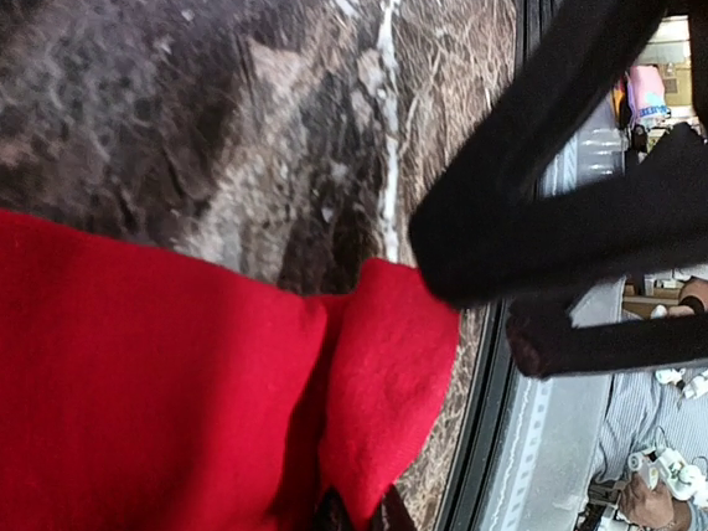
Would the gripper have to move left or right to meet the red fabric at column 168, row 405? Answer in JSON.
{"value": "left"}
